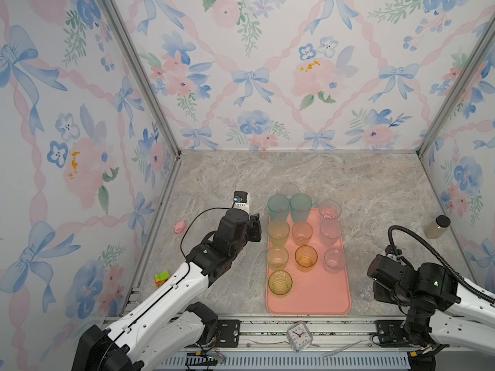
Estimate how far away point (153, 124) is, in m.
1.098
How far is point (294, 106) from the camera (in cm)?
110.2
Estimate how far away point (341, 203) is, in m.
1.061
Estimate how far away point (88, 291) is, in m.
0.708
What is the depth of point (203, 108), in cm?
110.2
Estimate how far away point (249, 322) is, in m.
0.788
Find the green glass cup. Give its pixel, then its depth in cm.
(280, 282), 84.6 cm
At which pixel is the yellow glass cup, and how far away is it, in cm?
(306, 256), 89.4 cm
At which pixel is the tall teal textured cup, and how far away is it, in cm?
(277, 205), 91.8 cm
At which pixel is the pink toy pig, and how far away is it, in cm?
(178, 228), 95.6 cm
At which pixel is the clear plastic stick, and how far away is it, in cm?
(338, 350), 73.2 cm
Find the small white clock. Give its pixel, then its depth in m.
(299, 335), 0.737 m
